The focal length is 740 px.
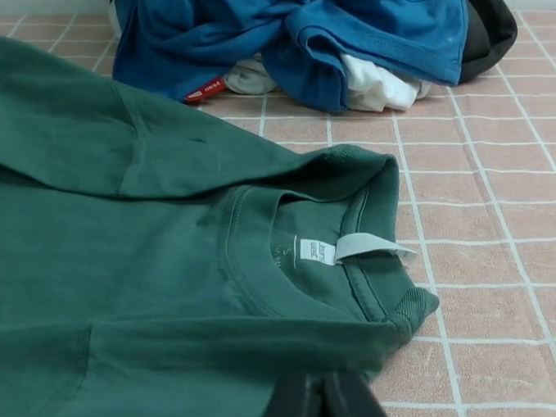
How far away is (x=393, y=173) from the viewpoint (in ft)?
1.422

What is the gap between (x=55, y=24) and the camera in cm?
70.2

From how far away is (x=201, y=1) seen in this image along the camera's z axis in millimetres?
513

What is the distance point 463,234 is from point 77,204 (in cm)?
22.1

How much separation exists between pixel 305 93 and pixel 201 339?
0.253 metres

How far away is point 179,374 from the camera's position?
1.038ft

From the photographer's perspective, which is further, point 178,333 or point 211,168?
point 211,168

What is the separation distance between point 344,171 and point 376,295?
9.9cm

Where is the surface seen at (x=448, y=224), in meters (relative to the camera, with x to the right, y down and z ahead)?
(0.095, 0.009, 0.411)

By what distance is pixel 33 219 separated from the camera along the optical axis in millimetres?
422

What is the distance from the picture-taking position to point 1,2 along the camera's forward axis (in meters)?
0.735

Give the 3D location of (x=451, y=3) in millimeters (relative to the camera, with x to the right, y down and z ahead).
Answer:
(122, -144, 526)

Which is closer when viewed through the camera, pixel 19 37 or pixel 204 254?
pixel 204 254

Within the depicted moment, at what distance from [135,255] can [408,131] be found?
214mm

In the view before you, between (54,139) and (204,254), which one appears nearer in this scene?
(204,254)

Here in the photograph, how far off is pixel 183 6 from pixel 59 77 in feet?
0.350

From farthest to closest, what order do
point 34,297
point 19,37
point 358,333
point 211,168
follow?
point 19,37
point 211,168
point 34,297
point 358,333

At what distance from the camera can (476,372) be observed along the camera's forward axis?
1.033 ft

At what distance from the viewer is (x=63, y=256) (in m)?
0.392

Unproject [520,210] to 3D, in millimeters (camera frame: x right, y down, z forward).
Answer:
(138, 1, 422)

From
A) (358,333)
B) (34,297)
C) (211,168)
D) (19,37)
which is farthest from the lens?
(19,37)

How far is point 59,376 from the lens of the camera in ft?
1.041

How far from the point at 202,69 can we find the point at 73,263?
0.683 ft
